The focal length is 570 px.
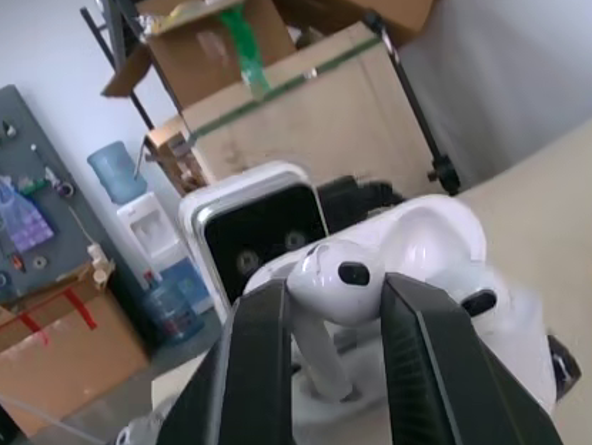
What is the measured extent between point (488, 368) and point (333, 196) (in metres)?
0.15

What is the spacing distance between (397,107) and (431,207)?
3.455 feet

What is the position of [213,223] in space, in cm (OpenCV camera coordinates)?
(-2.7, 0.1, 18.6)

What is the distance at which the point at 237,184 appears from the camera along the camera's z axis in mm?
201

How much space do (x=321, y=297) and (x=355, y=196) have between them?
12.3 centimetres

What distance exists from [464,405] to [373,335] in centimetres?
4.7

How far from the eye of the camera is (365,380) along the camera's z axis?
0.11 metres

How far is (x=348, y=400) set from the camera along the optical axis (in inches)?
4.15

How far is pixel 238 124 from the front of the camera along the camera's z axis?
1.07 meters

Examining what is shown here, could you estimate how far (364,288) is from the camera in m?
0.10

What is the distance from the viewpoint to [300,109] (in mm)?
1087

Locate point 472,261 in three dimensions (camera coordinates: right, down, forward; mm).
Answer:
(36, 8, 113)

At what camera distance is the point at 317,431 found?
104 millimetres

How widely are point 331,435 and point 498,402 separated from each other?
0.160 feet

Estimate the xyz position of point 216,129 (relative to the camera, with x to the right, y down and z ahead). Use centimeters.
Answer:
(-14.7, -17.0, 106.5)

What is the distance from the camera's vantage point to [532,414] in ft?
0.21

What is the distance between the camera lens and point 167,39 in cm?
109.2
